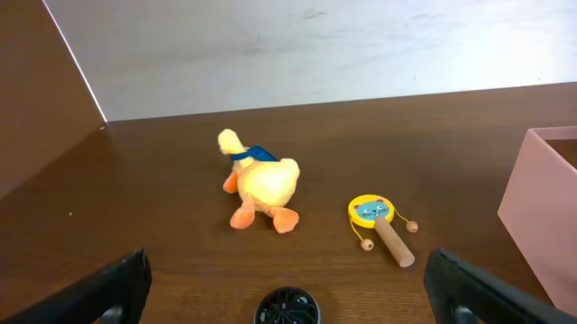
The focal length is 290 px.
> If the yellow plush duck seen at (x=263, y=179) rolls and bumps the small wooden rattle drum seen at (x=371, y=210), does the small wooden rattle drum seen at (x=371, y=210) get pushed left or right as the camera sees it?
Right
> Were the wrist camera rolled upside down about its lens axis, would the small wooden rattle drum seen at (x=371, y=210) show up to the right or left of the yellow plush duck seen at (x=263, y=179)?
Left
